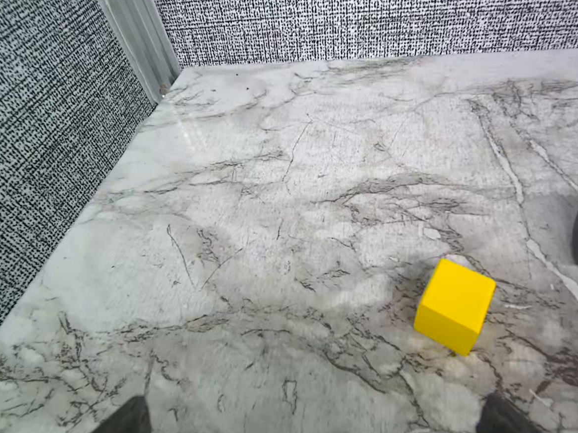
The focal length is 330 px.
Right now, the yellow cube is 10.4cm from the gripper tips.
